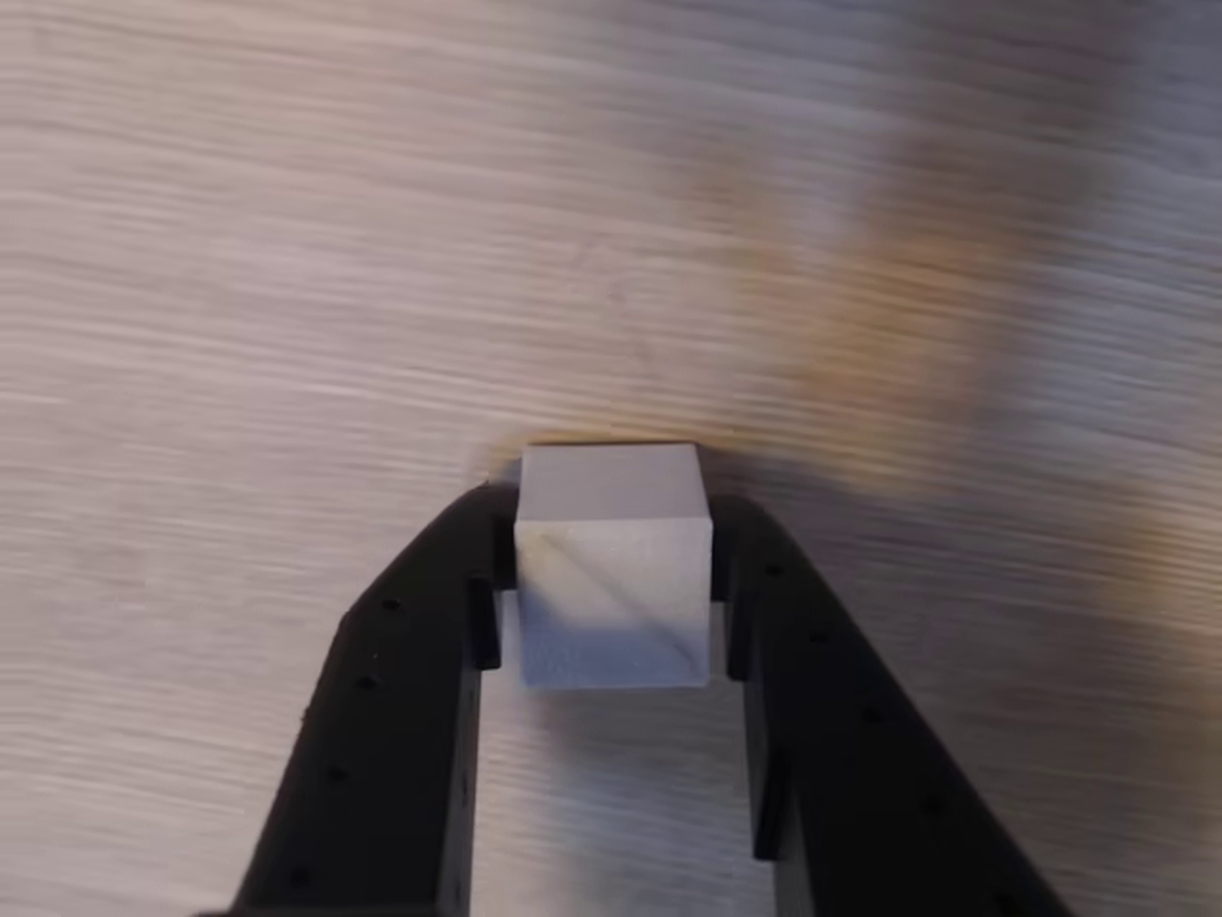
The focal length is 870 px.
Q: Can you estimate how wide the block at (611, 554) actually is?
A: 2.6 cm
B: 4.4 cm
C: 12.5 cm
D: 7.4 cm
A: A
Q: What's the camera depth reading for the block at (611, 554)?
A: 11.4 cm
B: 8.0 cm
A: A
